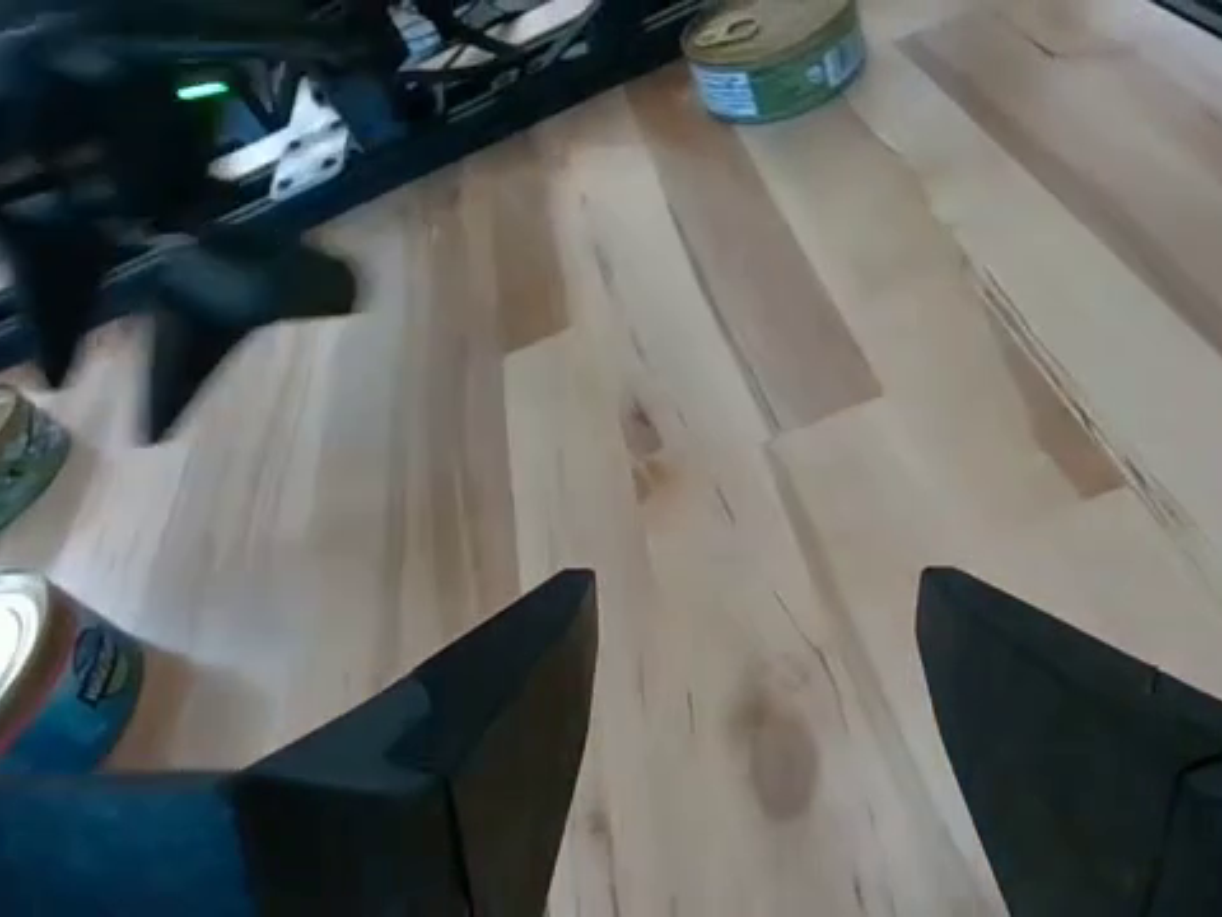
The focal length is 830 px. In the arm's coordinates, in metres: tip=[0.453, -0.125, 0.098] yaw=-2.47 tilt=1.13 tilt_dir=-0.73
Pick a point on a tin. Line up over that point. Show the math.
Tin: pixel (775, 49)
Going straight down, the gripper lands at: (899, 857)
Gap right in the picture ≈ 0.007 m, ignoring height (the point only appears left of the landing spot because of the viewpoint)
Gap up in the picture ≈ 0.334 m
Picture right, in the arm's axes = (cos(yaw), sin(yaw)) = (cos(-2.47), sin(-2.47)) = (-0.783, -0.622)
Picture up, in the arm's axes = (-sin(yaw), cos(yaw)) = (0.622, -0.783)
Move = gap right · picture right + gap up · picture up = 0.007 · (-0.783, -0.622) + 0.334 · (0.622, -0.783) = (0.202, -0.266) m
Target = tip + move = (0.453, -0.125) + (0.202, -0.266) = (0.655, -0.391) m
Distance to move = √(0.202² + (-0.266)²) = 0.334 m
Lined up already (within 0.02 m)? 0.334 ≥ 0.02, so no
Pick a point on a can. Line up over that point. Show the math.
Can: pixel (6, 673)
Going straight down, the gripper lands at: (899, 857)
Gap right in the picture ≈ -0.262 m
Gap up in the picture ≈ 0.067 m
Picture right, in the arm's axes = (cos(yaw), sin(yaw)) = (cos(-2.47), sin(-2.47)) = (-0.783, -0.622)
Picture up, in the arm's axes = (-sin(yaw), cos(yaw)) = (0.622, -0.783)
Move = gap right · picture right + gap up · picture up = -0.262 · (-0.783, -0.622) + 0.067 · (0.622, -0.783) = (0.247, 0.111) m
Target = tip + move = (0.453, -0.125) + (0.247, 0.111) = (0.700, -0.014) m
Distance to move = √(0.247² + 0.111²) = 0.271 m
Lined up already (within 0.02 m)? 0.271 ≥ 0.02, so no
